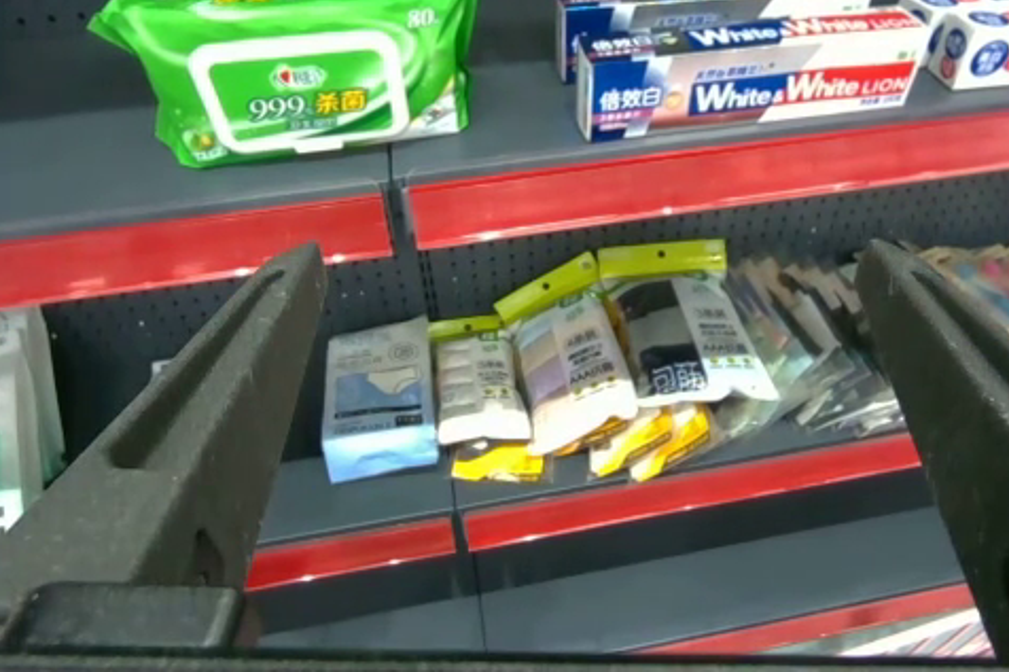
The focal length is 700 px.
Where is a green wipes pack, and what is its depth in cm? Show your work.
Position in the image: (304, 56)
Edge pixels: (148, 75), (468, 39)
Apparent span = √((468 - 148)² + (75 - 39)²) = 322 px
Real span ≈ 18.0 cm
Depth = focal length × real span / apparent span = 700 × 18.0 / 322 = 39.1 cm
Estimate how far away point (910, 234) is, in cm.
91.3
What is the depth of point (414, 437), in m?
0.711
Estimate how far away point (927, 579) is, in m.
0.940
